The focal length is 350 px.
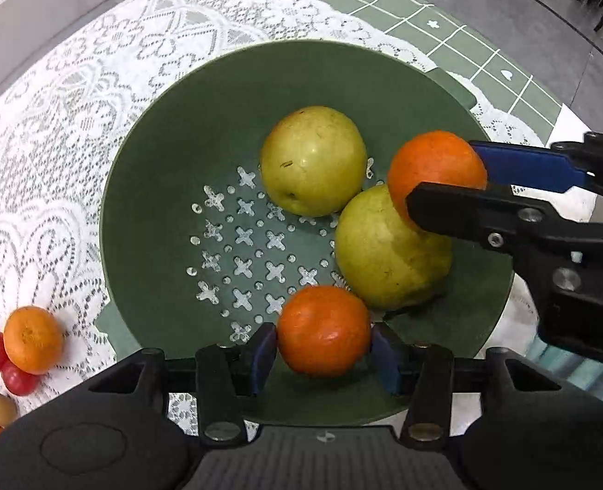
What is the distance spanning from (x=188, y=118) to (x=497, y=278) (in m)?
0.176

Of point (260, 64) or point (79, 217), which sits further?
point (79, 217)

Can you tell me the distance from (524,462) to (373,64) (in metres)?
0.197

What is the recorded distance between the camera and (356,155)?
18.2 cm

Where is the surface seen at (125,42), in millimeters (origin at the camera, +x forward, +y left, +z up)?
(292, 195, 218)

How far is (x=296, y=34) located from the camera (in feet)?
0.953

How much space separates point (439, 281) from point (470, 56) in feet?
0.909

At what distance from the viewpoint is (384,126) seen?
0.203 m

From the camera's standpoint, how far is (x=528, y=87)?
11.22 inches

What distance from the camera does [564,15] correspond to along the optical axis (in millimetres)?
1145

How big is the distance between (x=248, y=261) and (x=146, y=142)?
0.096 metres

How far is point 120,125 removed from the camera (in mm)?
251

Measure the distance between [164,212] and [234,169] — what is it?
64 mm

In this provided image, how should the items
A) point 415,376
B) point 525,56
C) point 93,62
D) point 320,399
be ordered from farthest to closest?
1. point 525,56
2. point 93,62
3. point 320,399
4. point 415,376

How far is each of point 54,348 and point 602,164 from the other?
1.010 feet

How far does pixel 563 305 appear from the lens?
58 mm

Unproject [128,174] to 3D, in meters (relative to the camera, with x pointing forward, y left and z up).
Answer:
(0.150, 0.084, 0.034)

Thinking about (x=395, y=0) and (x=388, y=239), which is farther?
(x=395, y=0)

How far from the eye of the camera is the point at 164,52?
0.926 ft

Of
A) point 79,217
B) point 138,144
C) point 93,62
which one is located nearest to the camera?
point 138,144

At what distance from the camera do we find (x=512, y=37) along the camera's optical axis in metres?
0.972

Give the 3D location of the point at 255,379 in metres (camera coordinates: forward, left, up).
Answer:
(0.104, 0.015, -0.043)

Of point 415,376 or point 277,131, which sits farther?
point 277,131
